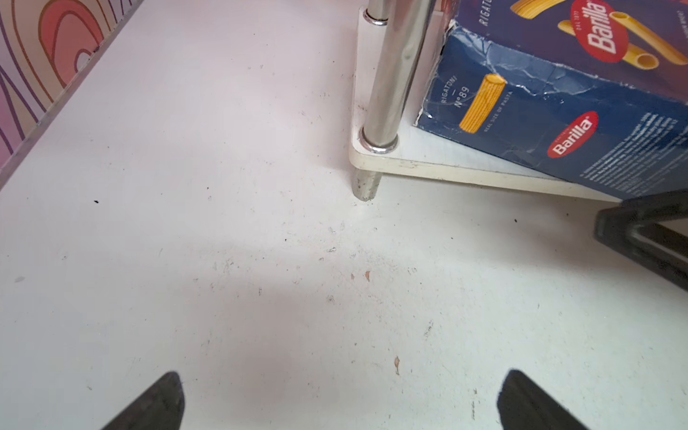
**Depth check: which is nearer the camera, the spot at (571, 36) or the spot at (15, 200)? Format: JSON**
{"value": "spot at (571, 36)"}

**Need depth of the chrome shelf leg located at (389, 70) from the camera. Report lengths in m. Format: JSON**
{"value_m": 0.186}

**How far away from the viewer does the rigatoni box located at (596, 95) sit, in m? Format: JSON**
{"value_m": 0.188}

**In this picture, how far from the camera is the spot at (272, 216), in m? Format: JSON**
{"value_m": 0.272}

**Which is the closer of the two, the spot at (143, 301) or the spot at (122, 85)? Format: JSON**
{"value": "spot at (143, 301)"}

**Estimate how far from the lens the spot at (633, 62) is. Report lengths in m. Format: JSON**
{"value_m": 0.198}

**Find the real distance, not the image one, between the rigatoni box located at (596, 95) and the chrome shelf leg located at (389, 70). Report lengths in m. Format: JSON**
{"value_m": 0.122}

